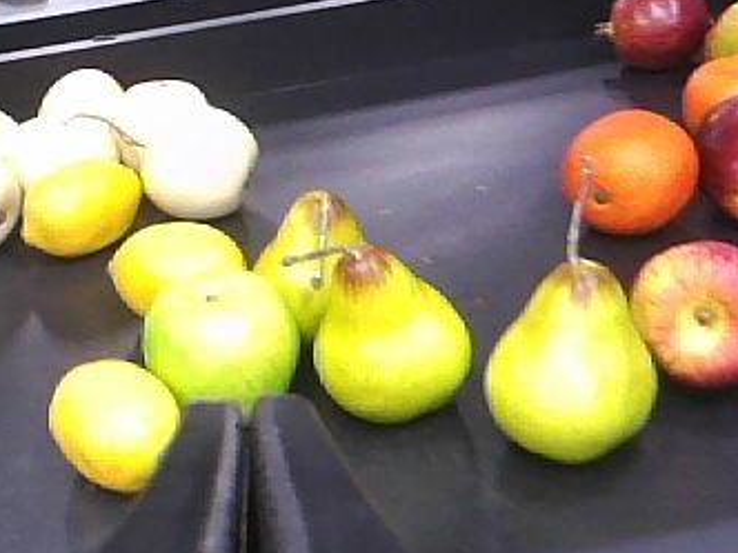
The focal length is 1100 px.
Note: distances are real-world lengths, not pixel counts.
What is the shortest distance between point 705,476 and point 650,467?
23 mm

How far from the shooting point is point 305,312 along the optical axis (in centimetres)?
59.2

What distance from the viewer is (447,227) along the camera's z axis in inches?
29.18

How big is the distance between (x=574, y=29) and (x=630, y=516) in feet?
2.108

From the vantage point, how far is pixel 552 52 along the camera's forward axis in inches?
39.98

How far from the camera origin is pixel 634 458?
530 millimetres

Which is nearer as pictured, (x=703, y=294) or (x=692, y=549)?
(x=692, y=549)

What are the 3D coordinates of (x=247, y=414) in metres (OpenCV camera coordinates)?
(-0.057, 0.065, 0.517)

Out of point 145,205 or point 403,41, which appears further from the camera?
point 403,41

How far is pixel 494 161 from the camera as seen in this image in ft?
2.704

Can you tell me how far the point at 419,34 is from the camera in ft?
3.320

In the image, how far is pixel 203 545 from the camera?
86 millimetres

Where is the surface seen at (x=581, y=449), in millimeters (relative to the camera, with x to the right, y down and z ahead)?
(92, 75, 506)

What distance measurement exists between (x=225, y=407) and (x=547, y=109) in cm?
81.6

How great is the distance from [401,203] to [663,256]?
25.2cm

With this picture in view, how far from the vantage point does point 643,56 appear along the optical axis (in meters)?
0.934

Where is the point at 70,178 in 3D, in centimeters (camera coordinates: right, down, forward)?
(-20.2, -6.6, 72.7)

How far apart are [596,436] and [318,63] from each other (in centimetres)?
58.4

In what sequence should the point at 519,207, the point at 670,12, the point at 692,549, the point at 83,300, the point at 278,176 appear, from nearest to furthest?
1. the point at 692,549
2. the point at 83,300
3. the point at 519,207
4. the point at 278,176
5. the point at 670,12

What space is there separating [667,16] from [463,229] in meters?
0.311

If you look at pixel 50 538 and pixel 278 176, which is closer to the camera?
pixel 50 538

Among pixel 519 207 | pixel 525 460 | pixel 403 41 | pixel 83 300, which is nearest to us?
pixel 525 460

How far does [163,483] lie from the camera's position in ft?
0.316
